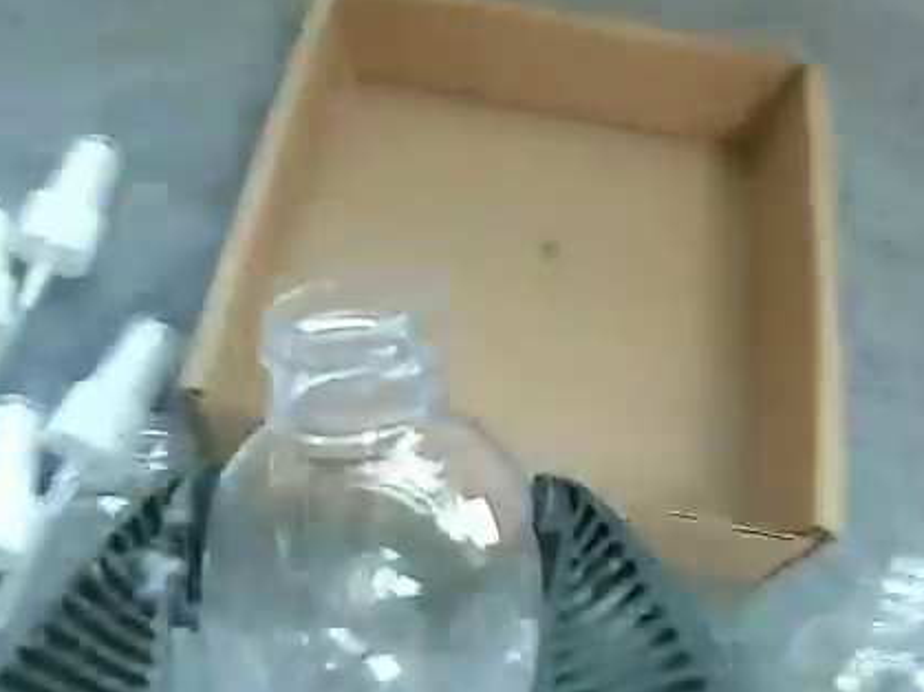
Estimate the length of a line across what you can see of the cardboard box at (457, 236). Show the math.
Physical size ≈ 15.7 cm
Opposite edges: (248, 178), (836, 343)
Size in pixels = √((836 - 248)² + (343 - 178)²) = 611 px
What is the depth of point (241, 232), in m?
0.26
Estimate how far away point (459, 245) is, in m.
0.31
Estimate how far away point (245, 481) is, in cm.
11.7
